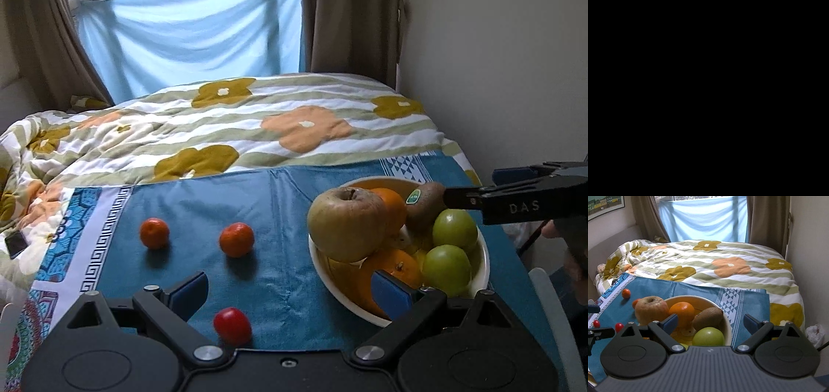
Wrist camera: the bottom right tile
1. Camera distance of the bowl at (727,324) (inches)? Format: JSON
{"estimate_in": 8.0}
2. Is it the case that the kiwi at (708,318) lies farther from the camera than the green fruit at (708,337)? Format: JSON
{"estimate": true}
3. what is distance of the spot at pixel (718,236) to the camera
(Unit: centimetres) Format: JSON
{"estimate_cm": 144.0}
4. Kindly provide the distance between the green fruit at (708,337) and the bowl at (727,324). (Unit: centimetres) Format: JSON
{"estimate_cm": 5.0}
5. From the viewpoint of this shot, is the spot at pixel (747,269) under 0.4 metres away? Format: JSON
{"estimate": false}
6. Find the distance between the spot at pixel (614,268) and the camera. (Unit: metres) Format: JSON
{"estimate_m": 0.858}
